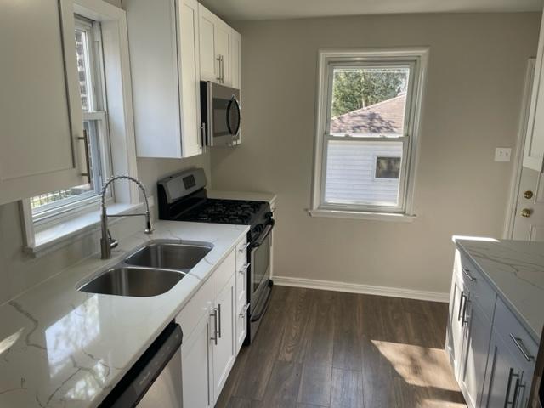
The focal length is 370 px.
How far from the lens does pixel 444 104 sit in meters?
2.96

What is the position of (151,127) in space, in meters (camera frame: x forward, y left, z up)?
(2.15, 0.69, 0.44)

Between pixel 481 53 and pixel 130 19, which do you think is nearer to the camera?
pixel 130 19

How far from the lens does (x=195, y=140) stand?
2311 mm

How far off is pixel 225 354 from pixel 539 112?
2076mm

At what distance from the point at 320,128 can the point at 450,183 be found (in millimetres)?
1164

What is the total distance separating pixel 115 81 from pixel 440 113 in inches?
93.9

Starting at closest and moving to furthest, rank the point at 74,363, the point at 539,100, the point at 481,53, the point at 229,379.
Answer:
1. the point at 74,363
2. the point at 539,100
3. the point at 229,379
4. the point at 481,53

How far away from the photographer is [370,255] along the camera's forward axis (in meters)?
3.36

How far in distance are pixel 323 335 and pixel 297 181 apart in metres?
1.31

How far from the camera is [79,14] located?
1.82 m

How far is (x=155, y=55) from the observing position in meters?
2.04

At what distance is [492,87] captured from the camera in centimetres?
288

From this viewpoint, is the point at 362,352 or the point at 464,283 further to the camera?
the point at 362,352

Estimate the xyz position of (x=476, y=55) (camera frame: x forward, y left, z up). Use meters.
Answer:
(2.85, -1.55, 1.13)

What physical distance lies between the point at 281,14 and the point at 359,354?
102 inches

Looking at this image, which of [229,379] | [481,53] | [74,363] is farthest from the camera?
[481,53]

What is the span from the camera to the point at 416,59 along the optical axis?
298cm

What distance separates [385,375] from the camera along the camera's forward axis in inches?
92.4

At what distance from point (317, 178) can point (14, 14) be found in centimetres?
255

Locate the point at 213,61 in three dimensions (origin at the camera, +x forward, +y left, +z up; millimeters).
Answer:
(2531, 394, 963)

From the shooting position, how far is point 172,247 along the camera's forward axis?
2072mm
